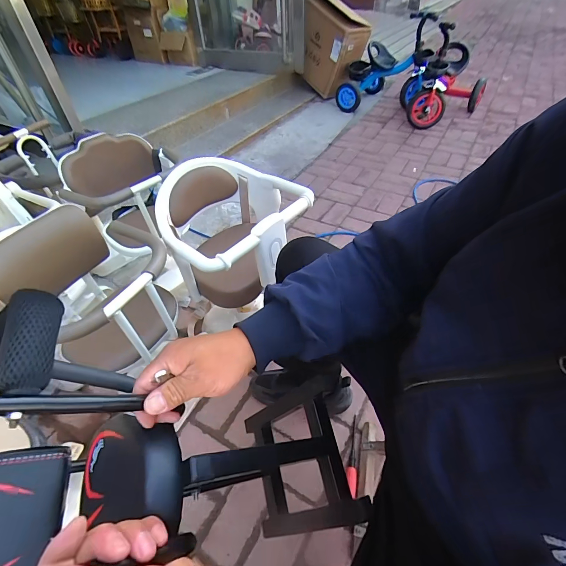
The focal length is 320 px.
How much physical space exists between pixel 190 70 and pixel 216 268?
7.827ft

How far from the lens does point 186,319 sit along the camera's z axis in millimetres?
1098

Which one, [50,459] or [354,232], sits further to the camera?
[354,232]

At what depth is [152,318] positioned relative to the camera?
65.4 centimetres

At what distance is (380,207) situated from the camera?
152.1 cm

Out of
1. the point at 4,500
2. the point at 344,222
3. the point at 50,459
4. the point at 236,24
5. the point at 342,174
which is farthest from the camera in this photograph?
the point at 236,24

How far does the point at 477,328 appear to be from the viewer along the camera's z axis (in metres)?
0.25

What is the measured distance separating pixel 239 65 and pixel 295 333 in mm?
2646

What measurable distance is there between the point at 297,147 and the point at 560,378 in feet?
6.57

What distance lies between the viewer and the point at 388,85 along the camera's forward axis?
235.3cm

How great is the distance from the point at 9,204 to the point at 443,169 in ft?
6.16

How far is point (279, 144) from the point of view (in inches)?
78.86

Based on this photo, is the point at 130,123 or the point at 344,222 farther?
the point at 130,123

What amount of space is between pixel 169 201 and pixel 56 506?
59.0 centimetres

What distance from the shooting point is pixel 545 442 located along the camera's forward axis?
0.19 m

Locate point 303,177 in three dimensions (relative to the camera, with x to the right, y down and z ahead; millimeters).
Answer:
(114, -588, 1762)

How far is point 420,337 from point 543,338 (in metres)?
0.09

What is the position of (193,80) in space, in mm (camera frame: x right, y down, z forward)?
(-649, -1475, 2297)

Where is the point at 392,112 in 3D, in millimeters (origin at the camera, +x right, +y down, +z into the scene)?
(767, -1193, 2205)

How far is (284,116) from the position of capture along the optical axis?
7.481 feet

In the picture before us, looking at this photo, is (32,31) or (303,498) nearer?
(303,498)

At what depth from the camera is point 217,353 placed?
32.1 centimetres

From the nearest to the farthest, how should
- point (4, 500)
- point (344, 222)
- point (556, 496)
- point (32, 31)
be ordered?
point (556, 496) → point (4, 500) → point (32, 31) → point (344, 222)
